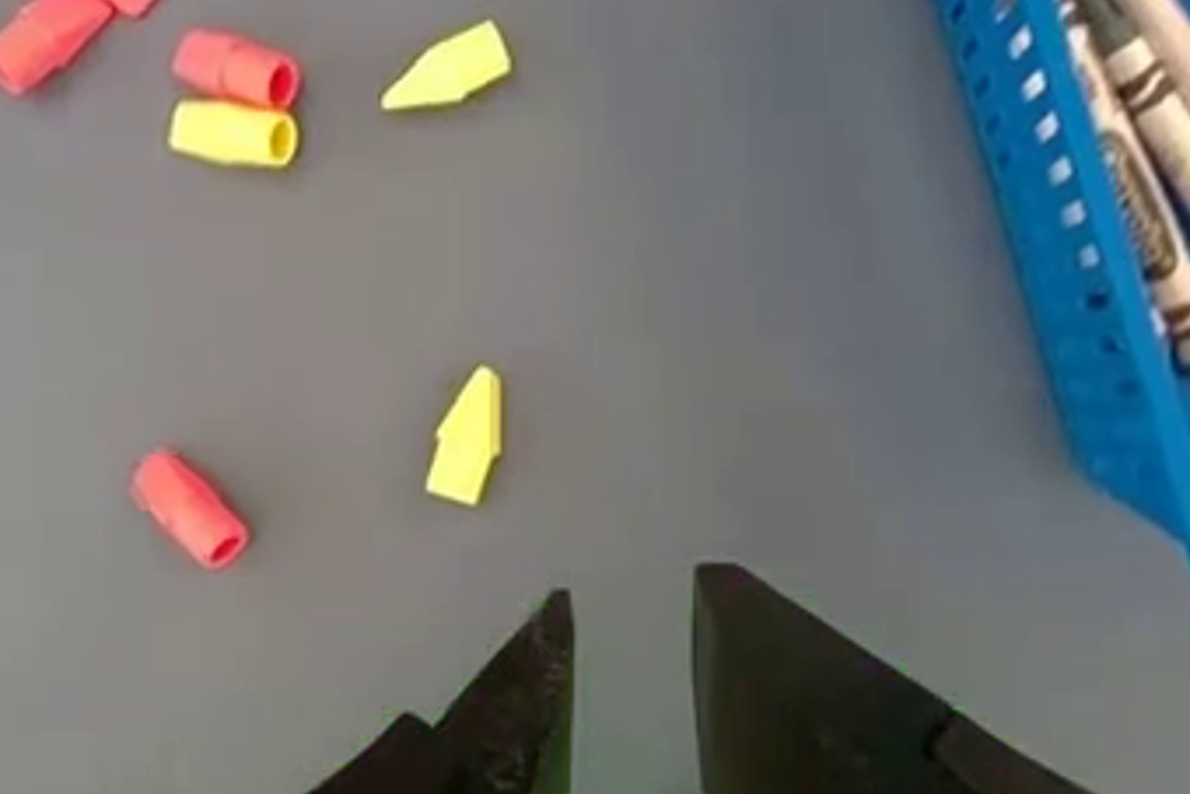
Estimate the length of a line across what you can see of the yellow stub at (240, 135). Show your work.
Actual span ~ 2.4 cm
Edge pixels: (173, 125), (294, 143)
Apparent span = sqrt((294 - 173)**2 + (143 - 125)**2) = 122 px
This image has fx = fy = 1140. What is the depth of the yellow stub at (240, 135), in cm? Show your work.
Depth = focal length * actual span / apparent span = 1140 * 2.4 / 122 = 22.4 cm
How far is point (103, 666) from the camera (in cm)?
22.1
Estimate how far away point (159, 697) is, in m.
0.221
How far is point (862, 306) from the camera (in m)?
0.218
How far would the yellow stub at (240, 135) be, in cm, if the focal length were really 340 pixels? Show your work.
Depth = focal length * actual span / apparent span = 340 * 2.4 / 122 = 6.7 cm
